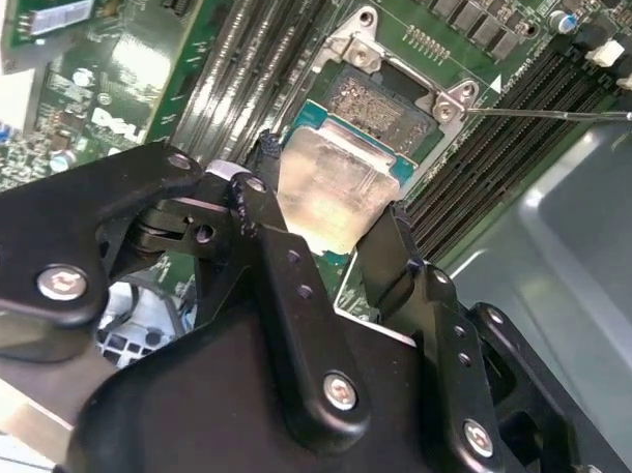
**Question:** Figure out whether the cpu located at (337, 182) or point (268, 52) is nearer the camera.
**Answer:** cpu located at (337, 182)

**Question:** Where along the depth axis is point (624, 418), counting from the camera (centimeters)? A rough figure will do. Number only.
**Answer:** 14

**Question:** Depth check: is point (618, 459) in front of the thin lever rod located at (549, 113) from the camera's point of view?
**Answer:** yes

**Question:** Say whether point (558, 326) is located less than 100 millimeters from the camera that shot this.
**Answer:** no

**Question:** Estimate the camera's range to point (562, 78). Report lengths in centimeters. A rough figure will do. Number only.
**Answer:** 18

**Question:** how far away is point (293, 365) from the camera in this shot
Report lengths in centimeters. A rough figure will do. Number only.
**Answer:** 6

